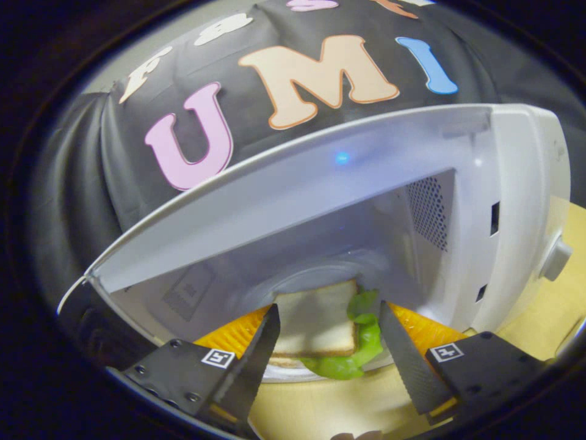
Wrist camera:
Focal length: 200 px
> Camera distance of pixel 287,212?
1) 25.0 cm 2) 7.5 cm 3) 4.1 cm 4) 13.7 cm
2
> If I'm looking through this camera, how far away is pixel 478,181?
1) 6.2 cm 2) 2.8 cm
1
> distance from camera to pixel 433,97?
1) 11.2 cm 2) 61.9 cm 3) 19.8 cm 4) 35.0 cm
4
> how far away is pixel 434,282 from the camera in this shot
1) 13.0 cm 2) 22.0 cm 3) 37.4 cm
1
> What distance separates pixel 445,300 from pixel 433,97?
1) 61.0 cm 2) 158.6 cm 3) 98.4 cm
1
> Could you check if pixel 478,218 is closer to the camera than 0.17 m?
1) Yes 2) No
1
